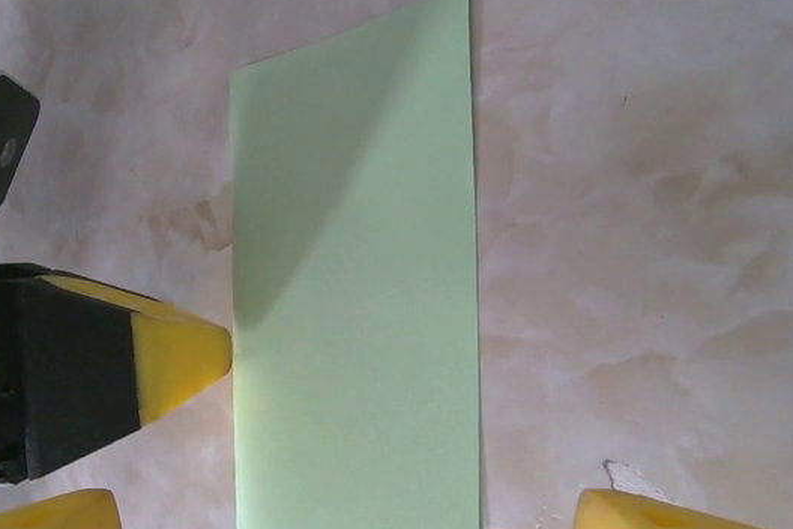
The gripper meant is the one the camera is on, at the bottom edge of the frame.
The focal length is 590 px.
[INFO] sideways offset of the green paper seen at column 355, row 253 from fingertips: 0.3 cm right.
[INFO] the green paper distance along gripper axis: 10.6 cm.
